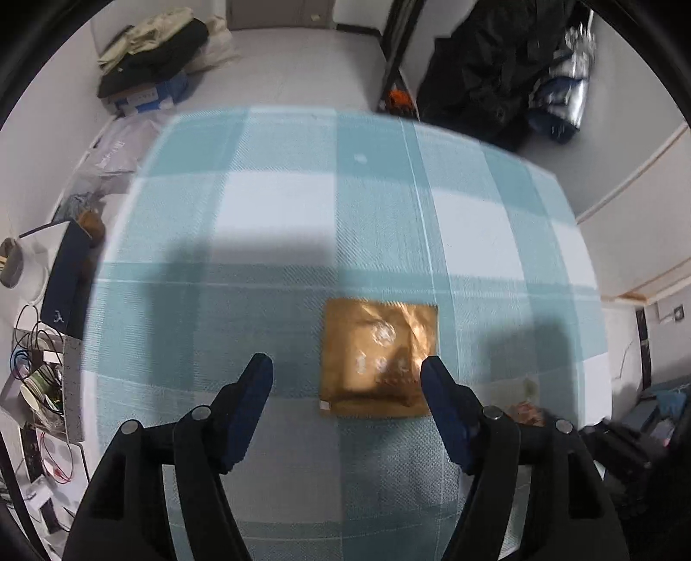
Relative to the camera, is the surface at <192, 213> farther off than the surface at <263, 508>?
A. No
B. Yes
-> B.
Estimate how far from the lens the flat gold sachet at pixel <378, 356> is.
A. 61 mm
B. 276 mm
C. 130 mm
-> C.
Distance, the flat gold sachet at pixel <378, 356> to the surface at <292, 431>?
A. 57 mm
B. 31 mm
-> A.
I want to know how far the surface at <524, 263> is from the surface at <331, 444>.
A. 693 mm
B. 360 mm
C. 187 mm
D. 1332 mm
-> C.
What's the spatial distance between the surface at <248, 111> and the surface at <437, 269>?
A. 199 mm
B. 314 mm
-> A.
